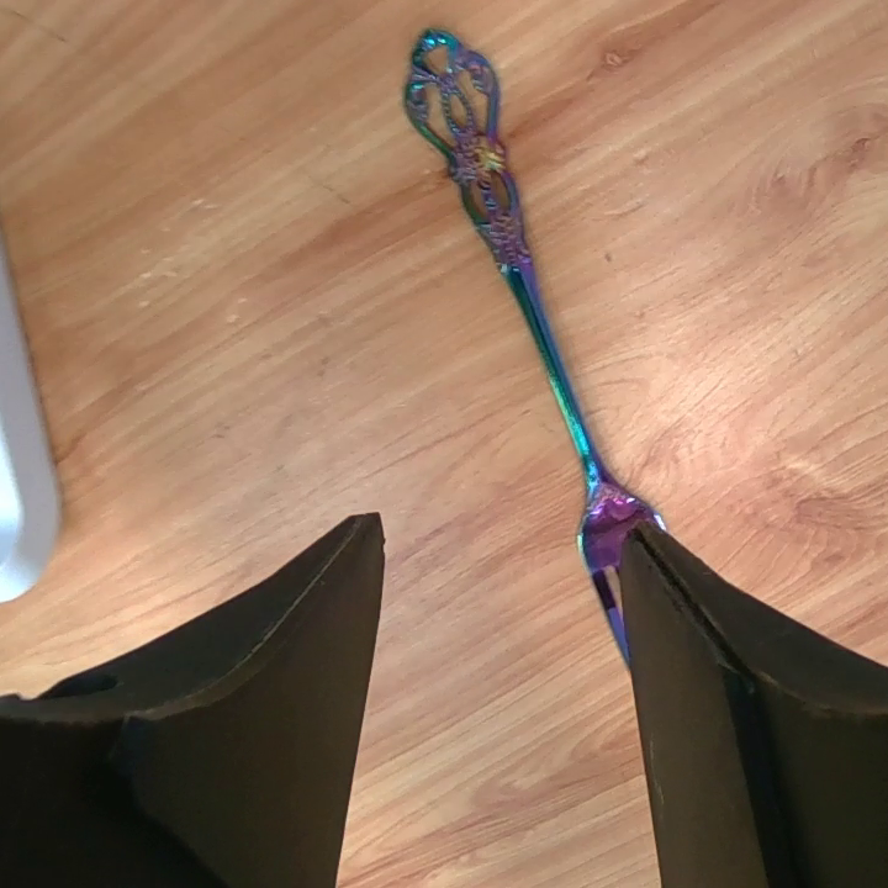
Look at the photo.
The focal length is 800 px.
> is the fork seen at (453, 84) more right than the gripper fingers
nope
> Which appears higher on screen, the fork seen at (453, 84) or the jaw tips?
the fork seen at (453, 84)
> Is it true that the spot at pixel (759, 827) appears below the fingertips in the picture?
yep
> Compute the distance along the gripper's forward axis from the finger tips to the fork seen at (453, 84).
13.0 centimeters
